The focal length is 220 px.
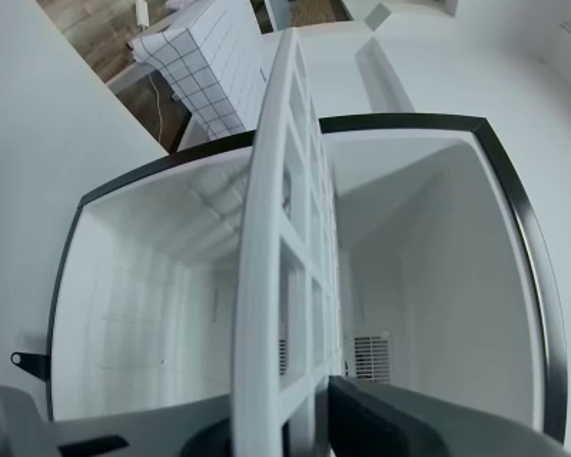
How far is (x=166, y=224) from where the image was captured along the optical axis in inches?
10.20

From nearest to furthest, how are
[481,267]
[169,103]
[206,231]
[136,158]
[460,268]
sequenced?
1. [481,267]
2. [460,268]
3. [206,231]
4. [136,158]
5. [169,103]

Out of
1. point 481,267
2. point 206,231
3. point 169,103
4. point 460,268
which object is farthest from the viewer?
point 169,103

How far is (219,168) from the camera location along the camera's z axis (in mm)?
187

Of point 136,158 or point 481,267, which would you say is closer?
point 481,267

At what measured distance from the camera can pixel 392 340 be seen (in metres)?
0.250

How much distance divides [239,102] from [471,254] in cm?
93.7

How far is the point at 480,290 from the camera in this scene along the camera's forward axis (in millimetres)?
114

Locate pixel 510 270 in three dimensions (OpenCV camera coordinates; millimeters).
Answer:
(131, 18, 87)

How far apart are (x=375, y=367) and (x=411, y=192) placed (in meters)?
0.231

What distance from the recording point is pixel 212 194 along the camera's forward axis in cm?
21.3

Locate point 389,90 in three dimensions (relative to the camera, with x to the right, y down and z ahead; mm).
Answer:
(577, -844, 1142)

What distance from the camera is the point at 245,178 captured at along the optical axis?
0.195m

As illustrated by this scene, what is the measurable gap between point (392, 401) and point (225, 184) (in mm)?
201

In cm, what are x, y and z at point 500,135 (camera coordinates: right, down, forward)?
(95.2, -49.7, 71.5)

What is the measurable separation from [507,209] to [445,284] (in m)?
0.096

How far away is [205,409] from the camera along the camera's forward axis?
0.182 feet

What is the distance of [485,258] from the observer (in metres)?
0.110

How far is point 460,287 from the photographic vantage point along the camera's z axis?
0.458 feet

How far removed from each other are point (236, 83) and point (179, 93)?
0.222 meters

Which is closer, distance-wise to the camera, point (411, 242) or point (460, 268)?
point (460, 268)

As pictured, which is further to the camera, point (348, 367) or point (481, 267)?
point (348, 367)

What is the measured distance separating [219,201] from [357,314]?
9.13 inches
